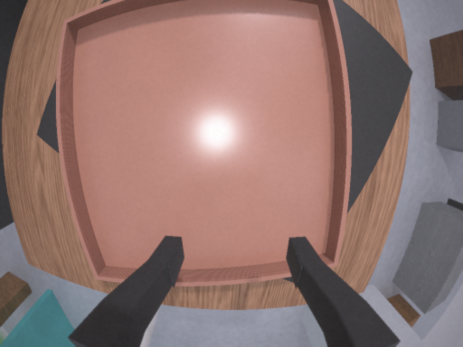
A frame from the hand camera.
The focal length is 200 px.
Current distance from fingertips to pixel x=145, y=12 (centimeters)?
21.7 centimeters.
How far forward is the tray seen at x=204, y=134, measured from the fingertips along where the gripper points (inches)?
2.9 inches.
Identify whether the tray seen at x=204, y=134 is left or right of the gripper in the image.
Left.
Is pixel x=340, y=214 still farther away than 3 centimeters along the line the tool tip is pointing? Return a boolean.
True
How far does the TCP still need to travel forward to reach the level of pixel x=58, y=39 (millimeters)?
71 millimeters.
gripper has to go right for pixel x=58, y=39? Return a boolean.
False
